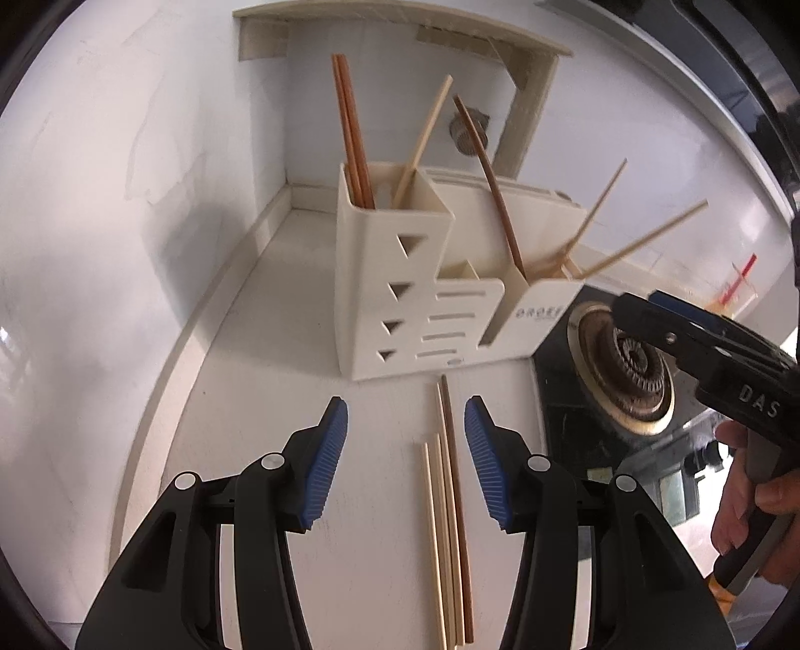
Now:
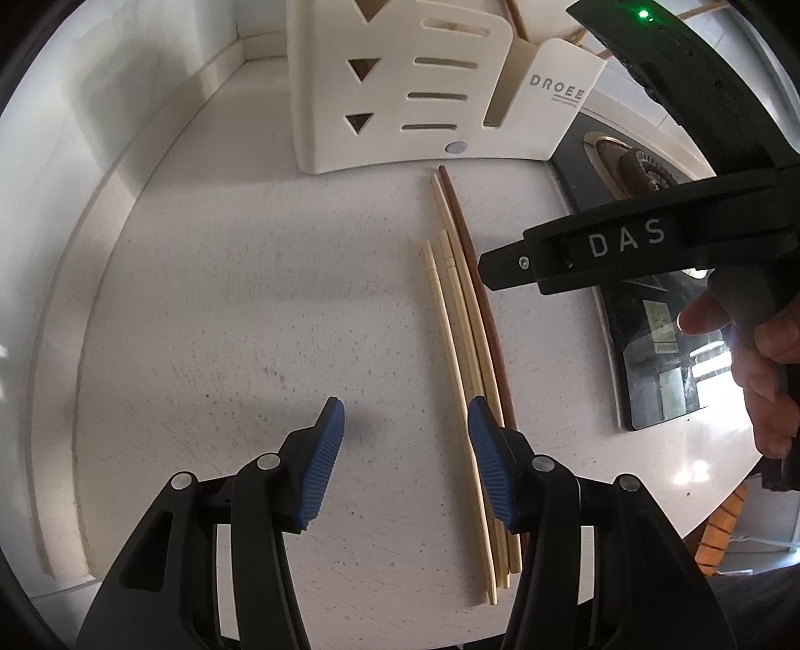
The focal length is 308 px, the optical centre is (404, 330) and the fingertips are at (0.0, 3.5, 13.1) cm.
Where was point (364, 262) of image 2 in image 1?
[382, 459]
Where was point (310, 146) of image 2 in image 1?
[351, 364]
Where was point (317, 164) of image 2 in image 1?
[354, 374]
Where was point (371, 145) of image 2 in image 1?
[393, 366]
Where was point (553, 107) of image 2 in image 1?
[535, 325]
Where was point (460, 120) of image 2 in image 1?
[459, 347]
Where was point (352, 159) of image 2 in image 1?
[379, 373]
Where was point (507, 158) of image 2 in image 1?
[496, 361]
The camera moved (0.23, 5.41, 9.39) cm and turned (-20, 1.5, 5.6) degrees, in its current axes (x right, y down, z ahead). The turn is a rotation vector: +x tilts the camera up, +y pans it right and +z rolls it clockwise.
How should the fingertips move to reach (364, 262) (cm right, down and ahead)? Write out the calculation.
Same point in image 1: (382, 459)
Lens distortion: too large to triangulate
Depth ≈ 16.1 cm
Right of the camera = (x − centre x) × depth ÷ focal length = (364 − 404) × 16.1 ÷ 308 = -2.1 cm
Down from the camera = (y − centre y) × depth ÷ focal length = (262 − 330) × 16.1 ÷ 308 = -3.6 cm
From the fingertips = (right, down, depth) − fingertips = (-2.1, -3.6, 16.1) − (0.0, 3.5, 13.1) = (-2.1, -7.1, 3.0) cm
Between the fingers? no
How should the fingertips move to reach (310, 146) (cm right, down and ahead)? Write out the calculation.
Same point in image 1: (351, 364)
Lens distortion: too large to triangulate
Depth ≈ 15.2 cm
Right of the camera ≈ -5.6 cm
Down from the camera ≈ -10.9 cm
From the fingertips = (right, down, depth) − fingertips = (-5.6, -10.9, 15.2) − (0.0, 3.5, 13.1) = (-5.6, -14.4, 2.1) cm
Between the fingers? no
